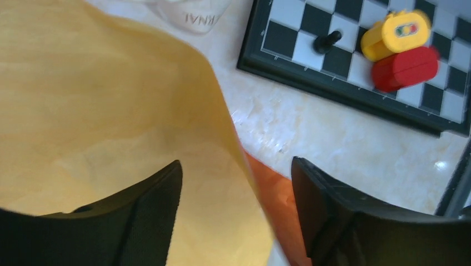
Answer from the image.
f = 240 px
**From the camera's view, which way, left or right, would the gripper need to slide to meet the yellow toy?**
Right

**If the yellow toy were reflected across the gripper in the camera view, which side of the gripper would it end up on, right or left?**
Left

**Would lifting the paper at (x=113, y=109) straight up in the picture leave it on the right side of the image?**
No

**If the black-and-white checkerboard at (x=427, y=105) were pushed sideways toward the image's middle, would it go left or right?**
Left

